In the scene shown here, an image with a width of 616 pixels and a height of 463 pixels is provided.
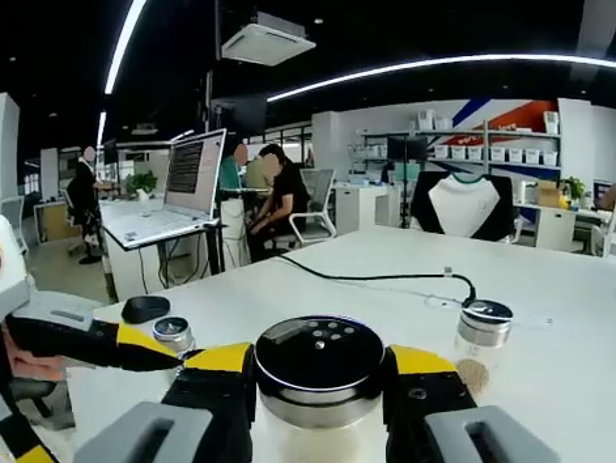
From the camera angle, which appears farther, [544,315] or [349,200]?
[349,200]

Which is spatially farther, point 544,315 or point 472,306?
point 544,315

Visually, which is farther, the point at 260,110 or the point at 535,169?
the point at 535,169

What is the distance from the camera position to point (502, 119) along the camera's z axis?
366.6 cm

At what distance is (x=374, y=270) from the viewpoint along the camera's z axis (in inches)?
26.28

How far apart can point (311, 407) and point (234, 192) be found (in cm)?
192.8

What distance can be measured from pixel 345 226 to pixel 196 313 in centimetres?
318.0

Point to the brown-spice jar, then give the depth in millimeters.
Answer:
[479, 342], 197 millimeters

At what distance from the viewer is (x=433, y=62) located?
291.0cm

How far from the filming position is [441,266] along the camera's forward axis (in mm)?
663

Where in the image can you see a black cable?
[364, 275]

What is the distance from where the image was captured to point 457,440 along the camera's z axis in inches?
1.67

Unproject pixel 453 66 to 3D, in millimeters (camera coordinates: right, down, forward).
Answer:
(2414, -2770, 3540)

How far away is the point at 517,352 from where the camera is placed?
28.6 cm

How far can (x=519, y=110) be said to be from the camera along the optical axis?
338.5 centimetres

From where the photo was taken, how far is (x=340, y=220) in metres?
3.595

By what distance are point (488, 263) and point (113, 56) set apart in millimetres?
3950

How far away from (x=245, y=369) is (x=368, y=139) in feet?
19.288

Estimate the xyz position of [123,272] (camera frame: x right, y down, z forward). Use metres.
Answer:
(-1.339, 0.308, 1.663)
